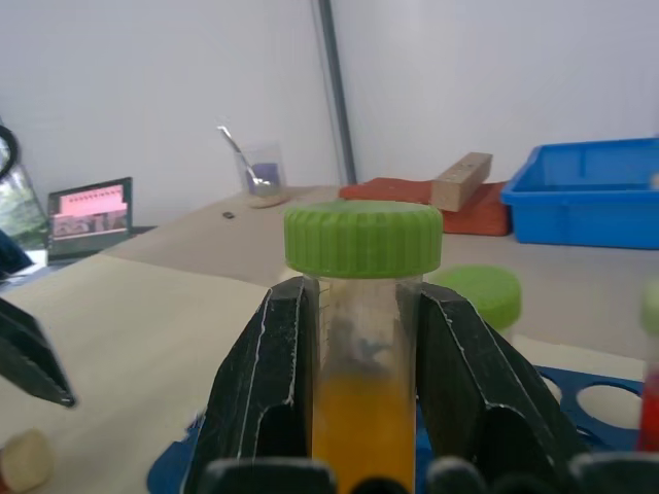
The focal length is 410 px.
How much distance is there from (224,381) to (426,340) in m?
0.042

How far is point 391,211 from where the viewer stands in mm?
76

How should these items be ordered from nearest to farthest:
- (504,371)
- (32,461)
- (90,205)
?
(504,371) → (32,461) → (90,205)

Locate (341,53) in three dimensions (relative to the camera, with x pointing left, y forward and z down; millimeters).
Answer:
(-41, 976, -467)

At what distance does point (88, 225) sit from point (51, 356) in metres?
1.188

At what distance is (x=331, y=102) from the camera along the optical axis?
1003 millimetres

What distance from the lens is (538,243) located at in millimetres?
421

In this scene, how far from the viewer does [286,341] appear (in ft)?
0.230

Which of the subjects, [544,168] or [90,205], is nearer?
[544,168]

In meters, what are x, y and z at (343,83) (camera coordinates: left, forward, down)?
(-0.047, 1.009, -0.404)

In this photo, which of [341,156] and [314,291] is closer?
[314,291]

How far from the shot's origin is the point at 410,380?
8.5 cm

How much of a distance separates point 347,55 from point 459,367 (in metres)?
1.023

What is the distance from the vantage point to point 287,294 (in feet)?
0.278

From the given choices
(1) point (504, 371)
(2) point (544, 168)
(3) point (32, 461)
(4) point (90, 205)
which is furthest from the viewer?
(4) point (90, 205)

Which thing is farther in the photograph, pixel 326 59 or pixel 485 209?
pixel 326 59

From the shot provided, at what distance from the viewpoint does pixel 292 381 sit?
6.1 centimetres

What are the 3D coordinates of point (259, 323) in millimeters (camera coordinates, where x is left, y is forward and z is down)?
(12, 75, 14)

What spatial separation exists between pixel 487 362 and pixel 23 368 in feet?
0.506

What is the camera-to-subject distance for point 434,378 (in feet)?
0.259

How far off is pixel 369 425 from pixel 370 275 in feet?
0.107

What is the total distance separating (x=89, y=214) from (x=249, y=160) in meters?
0.692

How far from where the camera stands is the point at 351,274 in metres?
0.074
